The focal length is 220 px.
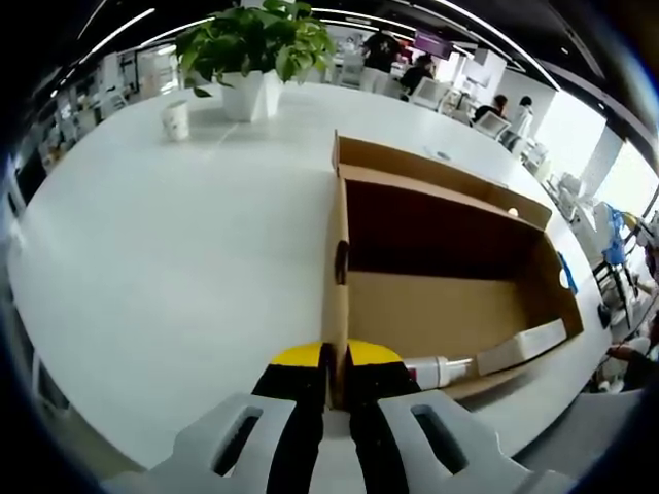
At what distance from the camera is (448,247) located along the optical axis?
206mm

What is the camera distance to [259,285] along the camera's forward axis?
195 mm

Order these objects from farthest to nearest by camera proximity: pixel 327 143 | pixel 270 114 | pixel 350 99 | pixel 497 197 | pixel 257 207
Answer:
pixel 350 99, pixel 270 114, pixel 327 143, pixel 497 197, pixel 257 207

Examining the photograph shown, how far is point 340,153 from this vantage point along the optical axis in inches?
11.17

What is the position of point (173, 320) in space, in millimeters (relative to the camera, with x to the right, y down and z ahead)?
(-154, 71, 153)

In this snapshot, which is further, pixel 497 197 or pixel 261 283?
pixel 497 197

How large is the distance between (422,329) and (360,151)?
0.784 ft

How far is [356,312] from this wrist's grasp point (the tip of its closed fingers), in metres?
0.06

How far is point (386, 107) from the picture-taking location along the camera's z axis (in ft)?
2.19

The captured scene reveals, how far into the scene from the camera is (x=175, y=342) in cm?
14.2

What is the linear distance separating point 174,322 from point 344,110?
24.92 inches

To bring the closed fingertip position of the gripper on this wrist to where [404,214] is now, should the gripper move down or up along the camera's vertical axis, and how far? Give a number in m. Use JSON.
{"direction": "up", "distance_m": 0.076}

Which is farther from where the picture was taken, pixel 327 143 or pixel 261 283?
pixel 327 143

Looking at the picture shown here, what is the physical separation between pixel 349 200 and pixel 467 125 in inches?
133.38

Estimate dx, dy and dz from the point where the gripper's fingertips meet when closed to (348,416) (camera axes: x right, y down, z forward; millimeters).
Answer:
(12, 86, 10)

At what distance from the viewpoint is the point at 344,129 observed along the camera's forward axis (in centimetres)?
44.9

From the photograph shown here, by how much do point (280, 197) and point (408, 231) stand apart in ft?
0.55

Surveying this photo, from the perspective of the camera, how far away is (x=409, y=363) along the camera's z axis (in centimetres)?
14.4

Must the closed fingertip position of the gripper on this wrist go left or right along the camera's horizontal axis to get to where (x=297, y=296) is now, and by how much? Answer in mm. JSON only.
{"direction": "left", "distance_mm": 34}

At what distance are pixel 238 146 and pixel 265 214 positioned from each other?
0.20 metres

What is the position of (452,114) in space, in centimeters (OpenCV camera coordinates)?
(191.9, -215.5, 275.4)

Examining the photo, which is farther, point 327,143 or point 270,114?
point 270,114

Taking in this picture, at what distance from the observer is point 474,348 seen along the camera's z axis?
17.7 cm

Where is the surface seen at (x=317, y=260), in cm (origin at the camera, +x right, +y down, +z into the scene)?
(-1.9, 1.6, 22.3)

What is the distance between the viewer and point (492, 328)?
18.6cm

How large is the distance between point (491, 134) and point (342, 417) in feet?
11.06

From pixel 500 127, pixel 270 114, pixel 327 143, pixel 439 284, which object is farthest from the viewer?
pixel 500 127
